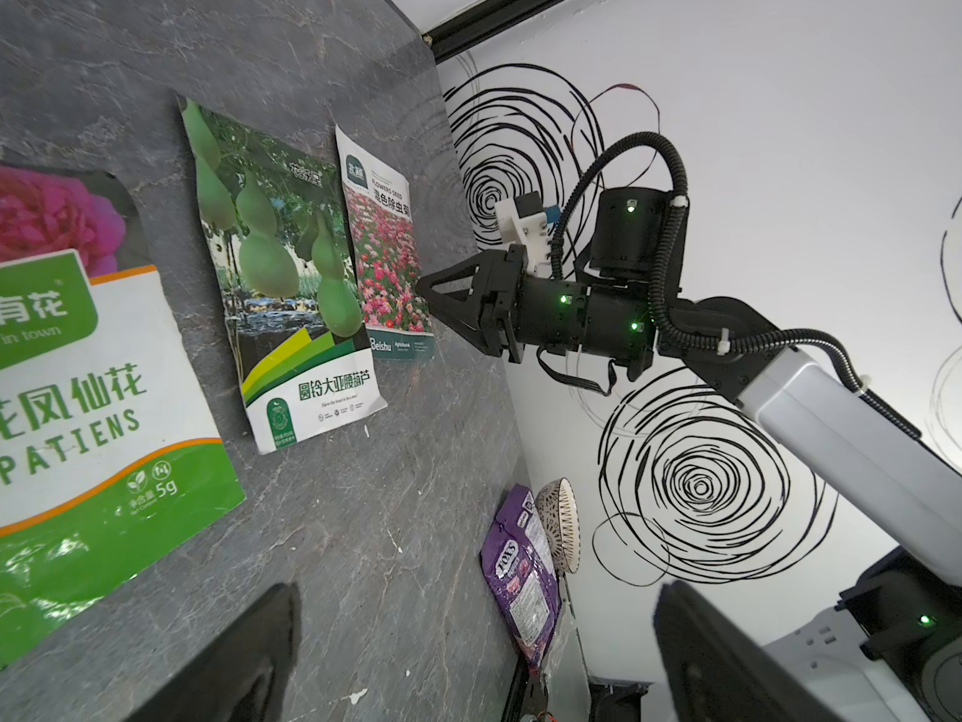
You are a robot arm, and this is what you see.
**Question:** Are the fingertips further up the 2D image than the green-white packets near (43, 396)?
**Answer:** No

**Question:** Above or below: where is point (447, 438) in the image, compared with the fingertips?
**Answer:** Above

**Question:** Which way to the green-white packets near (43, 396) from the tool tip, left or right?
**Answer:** Left

